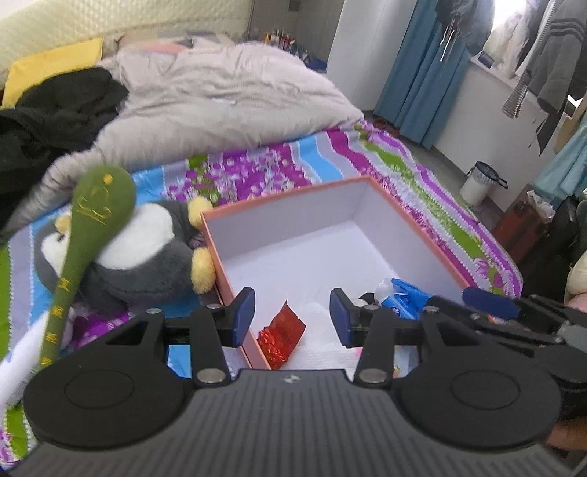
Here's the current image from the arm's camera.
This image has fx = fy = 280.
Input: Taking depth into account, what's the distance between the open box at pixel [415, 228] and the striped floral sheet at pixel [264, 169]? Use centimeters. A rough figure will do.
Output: 34 cm
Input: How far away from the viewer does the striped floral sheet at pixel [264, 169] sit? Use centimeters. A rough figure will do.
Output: 60 cm
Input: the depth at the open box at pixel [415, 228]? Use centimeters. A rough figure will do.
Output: 42 cm
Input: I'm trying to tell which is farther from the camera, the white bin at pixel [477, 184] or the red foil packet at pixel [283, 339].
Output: the white bin
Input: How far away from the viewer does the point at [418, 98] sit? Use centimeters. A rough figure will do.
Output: 185 cm
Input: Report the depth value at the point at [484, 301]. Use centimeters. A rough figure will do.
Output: 19 cm
